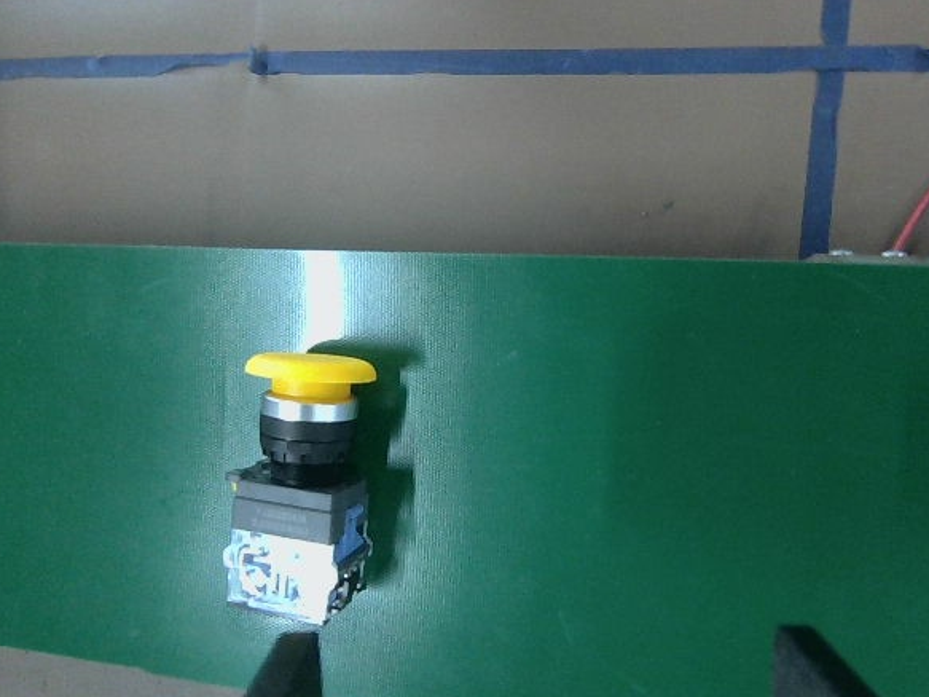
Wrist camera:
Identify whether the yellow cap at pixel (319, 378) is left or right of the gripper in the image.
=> left
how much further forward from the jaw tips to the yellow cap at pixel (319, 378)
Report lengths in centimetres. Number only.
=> 7.4
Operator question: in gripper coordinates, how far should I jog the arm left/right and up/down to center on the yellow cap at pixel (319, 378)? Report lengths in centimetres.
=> left by 6.4 and up by 5.0
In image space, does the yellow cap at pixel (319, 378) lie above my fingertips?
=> yes
